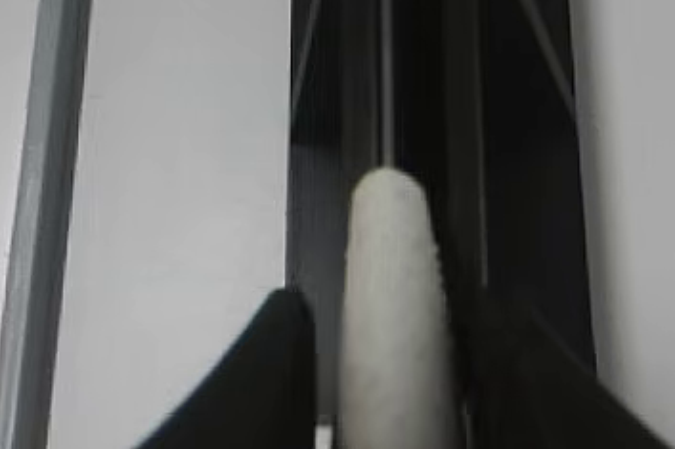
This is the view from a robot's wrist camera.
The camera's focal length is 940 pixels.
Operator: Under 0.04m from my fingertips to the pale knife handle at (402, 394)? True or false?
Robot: true
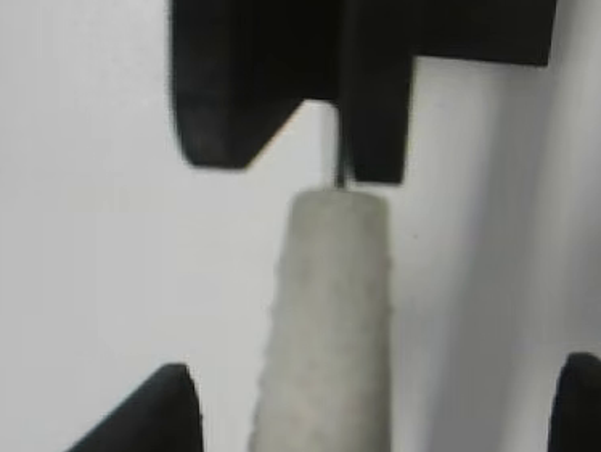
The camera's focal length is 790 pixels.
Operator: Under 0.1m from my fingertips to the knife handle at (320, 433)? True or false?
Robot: true
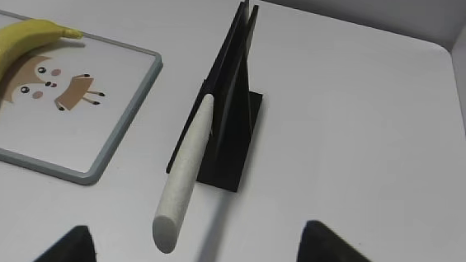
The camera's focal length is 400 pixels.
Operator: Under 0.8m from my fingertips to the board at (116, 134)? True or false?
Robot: true
